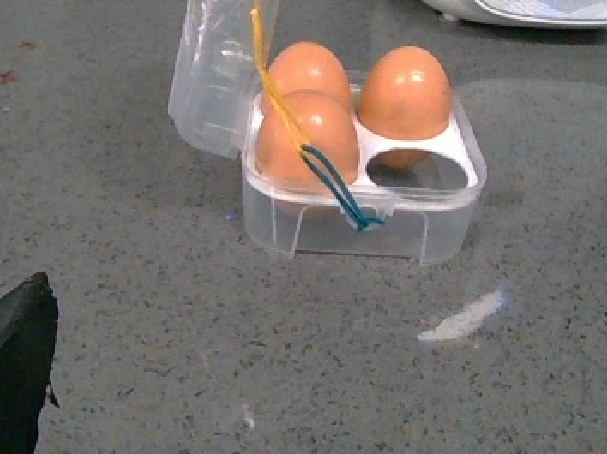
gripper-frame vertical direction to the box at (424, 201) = down
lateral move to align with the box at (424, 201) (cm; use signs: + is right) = 4.8
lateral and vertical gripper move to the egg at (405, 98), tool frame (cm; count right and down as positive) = 4.8, 5.5
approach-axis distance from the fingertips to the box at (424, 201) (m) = 0.138
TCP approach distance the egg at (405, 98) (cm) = 18.8
